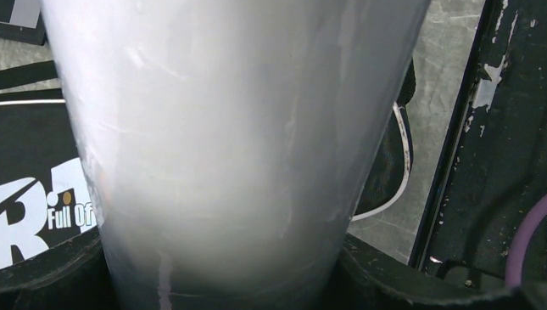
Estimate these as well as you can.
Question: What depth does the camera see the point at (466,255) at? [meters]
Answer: 0.248 meters

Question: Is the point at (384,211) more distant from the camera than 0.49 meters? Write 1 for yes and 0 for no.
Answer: 0

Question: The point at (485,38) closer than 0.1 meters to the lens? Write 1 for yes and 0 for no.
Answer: 0

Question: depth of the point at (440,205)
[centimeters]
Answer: 25.6 centimeters

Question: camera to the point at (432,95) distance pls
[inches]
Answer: 10.4 inches

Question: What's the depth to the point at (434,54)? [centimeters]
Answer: 26.8 centimeters

